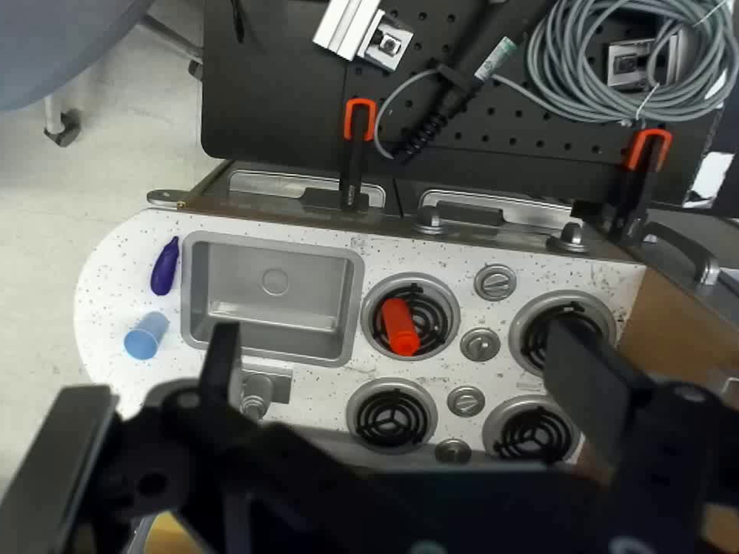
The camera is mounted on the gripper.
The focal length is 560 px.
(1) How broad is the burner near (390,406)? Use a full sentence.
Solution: The burner near (390,406) measures 127 mm across.
